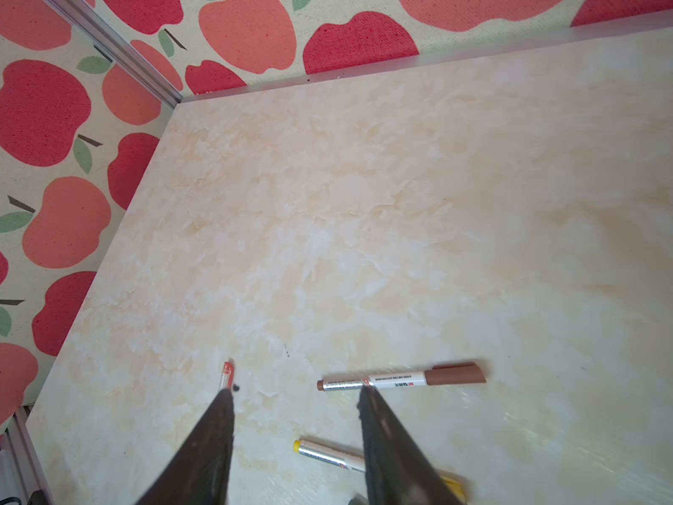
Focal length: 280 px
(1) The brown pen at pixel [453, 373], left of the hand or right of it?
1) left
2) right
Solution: 2
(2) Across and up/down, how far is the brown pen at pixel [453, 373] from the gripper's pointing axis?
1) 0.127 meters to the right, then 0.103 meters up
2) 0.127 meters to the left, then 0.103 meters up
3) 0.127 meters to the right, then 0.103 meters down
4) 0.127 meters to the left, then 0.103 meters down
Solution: 3
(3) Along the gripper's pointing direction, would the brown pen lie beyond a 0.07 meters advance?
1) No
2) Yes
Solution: 2
